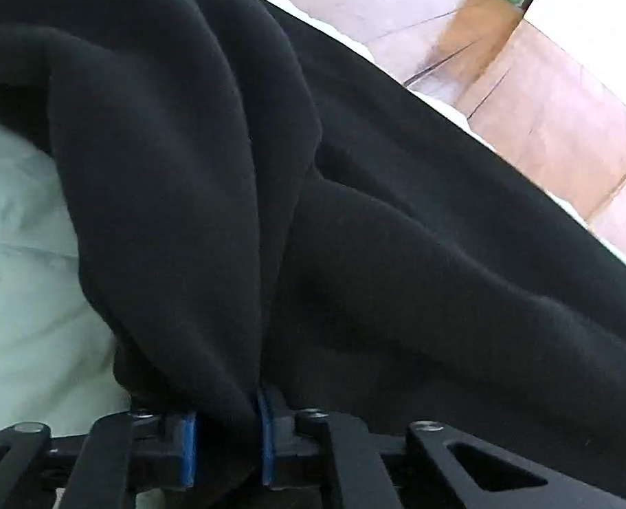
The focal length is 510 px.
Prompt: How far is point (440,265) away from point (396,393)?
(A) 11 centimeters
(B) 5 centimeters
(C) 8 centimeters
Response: B

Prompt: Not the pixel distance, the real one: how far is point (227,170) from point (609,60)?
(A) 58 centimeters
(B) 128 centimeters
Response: B

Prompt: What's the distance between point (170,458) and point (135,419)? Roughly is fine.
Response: 1 centimeter

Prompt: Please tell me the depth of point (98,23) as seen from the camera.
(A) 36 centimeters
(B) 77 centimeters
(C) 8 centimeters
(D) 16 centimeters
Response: D

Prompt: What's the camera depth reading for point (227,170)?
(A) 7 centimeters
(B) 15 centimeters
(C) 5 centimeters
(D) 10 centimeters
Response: B

